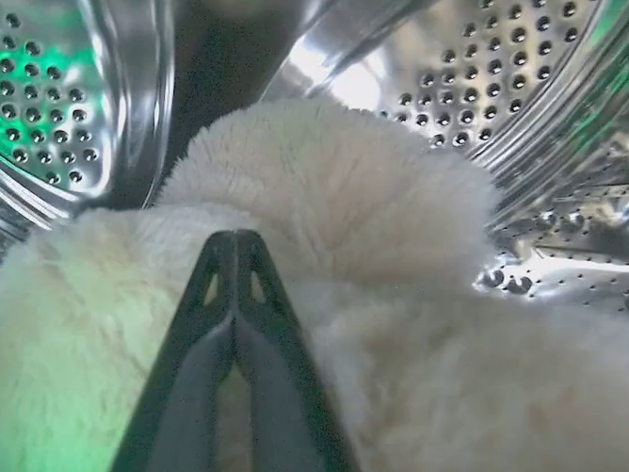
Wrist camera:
<question>is the spot at (491, 113) behind the spot at (243, 36) depth-wise
Answer yes or no.</question>
<answer>yes</answer>
<question>Need to know how much deeper the spot at (153, 156) is than the spot at (186, 12).</question>
<answer>4.3 centimeters</answer>
<question>How far off is the spot at (589, 91) from whoever took this picture?</question>
<answer>32.8 centimeters</answer>
<question>Please report the distance between the lens and the spot at (540, 96).</question>
<answer>34.2 centimeters</answer>
<question>So how far is the spot at (243, 36) from the spot at (153, 156)?</question>
<answer>10.4 centimeters</answer>
